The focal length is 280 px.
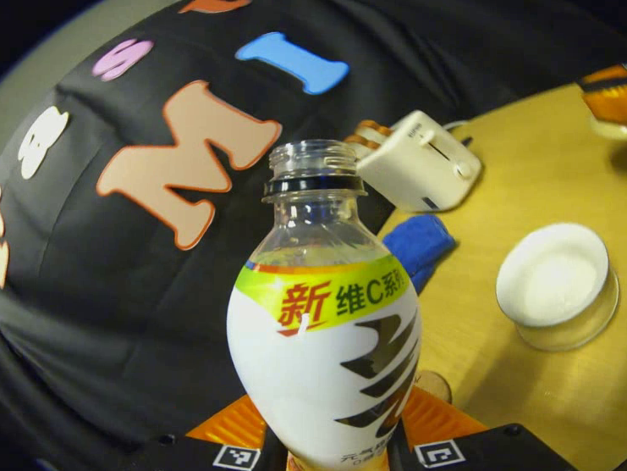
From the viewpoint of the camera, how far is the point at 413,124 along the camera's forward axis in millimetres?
391

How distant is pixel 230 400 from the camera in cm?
60.0

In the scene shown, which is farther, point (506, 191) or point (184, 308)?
point (184, 308)

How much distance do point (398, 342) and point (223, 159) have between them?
0.605m

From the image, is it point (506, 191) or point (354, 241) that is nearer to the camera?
point (354, 241)

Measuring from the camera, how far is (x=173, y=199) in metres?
0.549

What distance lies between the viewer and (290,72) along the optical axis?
597 mm

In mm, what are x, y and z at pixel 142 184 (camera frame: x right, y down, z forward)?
(-393, -143, 526)

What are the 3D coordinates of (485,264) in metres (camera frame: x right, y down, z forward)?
(0.207, 0.036, 0.278)

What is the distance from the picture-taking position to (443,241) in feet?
1.161

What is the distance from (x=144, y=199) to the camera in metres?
0.531

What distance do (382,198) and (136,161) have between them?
62.7cm

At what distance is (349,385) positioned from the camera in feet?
0.196

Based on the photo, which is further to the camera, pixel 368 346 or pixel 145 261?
pixel 145 261

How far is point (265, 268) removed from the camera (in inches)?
2.98

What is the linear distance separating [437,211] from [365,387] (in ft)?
1.606

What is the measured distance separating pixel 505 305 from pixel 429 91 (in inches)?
31.51
